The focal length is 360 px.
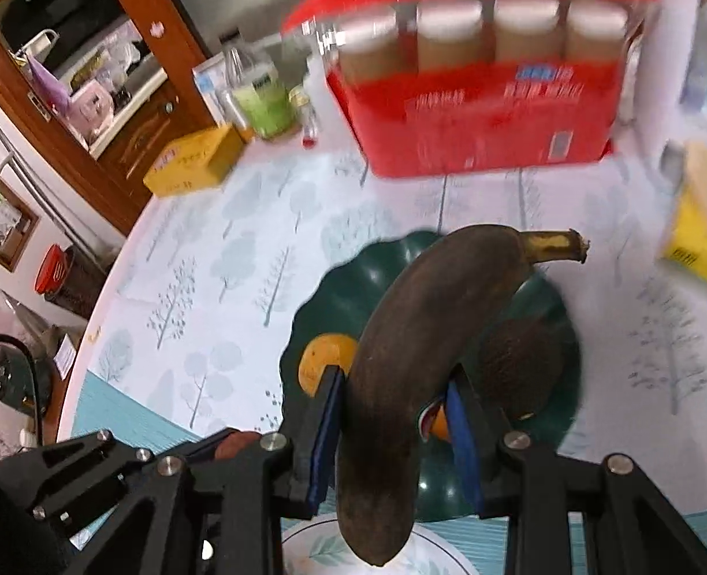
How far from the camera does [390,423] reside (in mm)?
109

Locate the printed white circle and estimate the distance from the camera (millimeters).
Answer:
(305, 549), 237 millimeters

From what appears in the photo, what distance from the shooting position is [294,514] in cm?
7.2

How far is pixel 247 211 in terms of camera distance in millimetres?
458

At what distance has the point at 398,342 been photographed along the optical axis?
0.112 m

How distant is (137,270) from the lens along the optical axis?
0.494m

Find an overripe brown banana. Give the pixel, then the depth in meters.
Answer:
(409, 347), 0.111 meters

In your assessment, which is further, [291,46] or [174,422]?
[291,46]

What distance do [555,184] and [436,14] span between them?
21.7 centimetres

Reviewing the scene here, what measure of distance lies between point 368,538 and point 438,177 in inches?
14.06

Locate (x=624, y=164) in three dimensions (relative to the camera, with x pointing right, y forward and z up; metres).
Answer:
(0.310, 0.302, 0.144)

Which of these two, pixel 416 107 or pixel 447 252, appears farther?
pixel 416 107

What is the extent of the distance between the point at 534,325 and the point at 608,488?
0.170 meters

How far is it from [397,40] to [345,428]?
279 millimetres

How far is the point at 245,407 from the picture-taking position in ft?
1.048

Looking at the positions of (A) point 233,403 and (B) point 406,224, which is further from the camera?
(B) point 406,224

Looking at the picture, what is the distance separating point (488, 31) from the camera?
216 millimetres

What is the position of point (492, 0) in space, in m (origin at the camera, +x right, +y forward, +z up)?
(0.105, 0.198, 0.233)

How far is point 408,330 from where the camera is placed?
0.111m
